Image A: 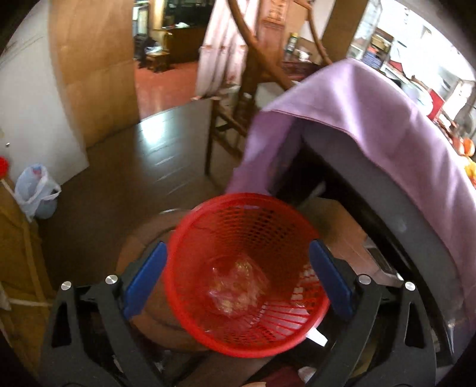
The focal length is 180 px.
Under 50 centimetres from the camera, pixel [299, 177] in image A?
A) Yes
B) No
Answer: A)
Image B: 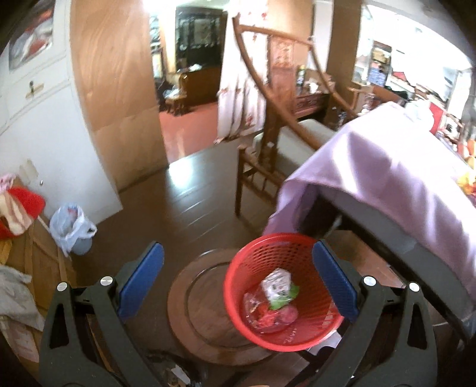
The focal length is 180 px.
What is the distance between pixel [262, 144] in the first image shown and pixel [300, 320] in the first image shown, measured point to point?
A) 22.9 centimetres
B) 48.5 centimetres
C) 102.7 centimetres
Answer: A)
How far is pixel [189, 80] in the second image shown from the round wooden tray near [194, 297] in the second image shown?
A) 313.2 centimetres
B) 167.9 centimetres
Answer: A)
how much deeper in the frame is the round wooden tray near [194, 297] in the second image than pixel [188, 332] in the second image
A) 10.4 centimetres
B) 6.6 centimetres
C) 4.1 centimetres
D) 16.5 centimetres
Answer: B)
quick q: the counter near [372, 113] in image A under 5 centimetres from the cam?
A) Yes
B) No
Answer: B)
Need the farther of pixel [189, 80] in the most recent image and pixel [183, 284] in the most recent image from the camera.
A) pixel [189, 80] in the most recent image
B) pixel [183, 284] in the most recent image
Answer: A)
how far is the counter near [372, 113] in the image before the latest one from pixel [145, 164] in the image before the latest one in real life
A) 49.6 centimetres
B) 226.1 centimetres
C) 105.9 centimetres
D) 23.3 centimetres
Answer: C)
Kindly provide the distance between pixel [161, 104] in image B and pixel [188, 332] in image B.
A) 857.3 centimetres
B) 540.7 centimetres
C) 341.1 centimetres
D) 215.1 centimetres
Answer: C)
